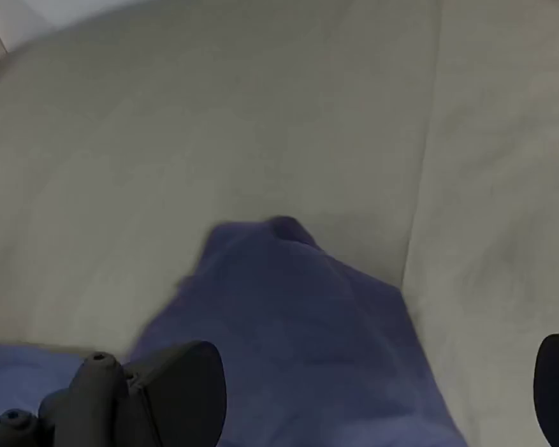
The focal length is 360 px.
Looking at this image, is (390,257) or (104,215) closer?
(390,257)

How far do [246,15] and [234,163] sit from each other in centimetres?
30.4

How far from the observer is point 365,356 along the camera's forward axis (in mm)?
179

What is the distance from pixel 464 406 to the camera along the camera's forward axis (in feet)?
0.52

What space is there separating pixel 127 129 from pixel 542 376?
0.39 m

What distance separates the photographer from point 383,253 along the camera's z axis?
0.22m

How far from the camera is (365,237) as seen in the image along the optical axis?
228 mm

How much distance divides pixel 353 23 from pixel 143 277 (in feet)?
1.22

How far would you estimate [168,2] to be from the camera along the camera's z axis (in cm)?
59.0

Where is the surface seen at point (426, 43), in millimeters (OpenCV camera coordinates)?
(157, -202, 348)

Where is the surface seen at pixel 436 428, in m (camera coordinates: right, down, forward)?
(0.071, 0.107, 0.155)

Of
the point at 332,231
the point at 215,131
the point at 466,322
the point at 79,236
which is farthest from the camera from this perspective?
the point at 215,131

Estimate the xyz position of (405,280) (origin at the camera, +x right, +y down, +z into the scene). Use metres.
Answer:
(0.073, 0.035, 0.205)

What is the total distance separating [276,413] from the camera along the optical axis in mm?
176

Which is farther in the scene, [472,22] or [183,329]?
[472,22]

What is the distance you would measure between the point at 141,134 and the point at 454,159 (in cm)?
28.9

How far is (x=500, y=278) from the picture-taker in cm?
18.9

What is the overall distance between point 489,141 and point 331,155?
0.13m

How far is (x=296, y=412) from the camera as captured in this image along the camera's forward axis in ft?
0.57

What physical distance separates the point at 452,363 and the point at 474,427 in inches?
1.47

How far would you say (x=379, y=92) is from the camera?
0.31 metres

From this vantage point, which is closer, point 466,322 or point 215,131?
point 466,322

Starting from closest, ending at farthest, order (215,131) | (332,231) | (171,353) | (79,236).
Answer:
(171,353)
(332,231)
(79,236)
(215,131)
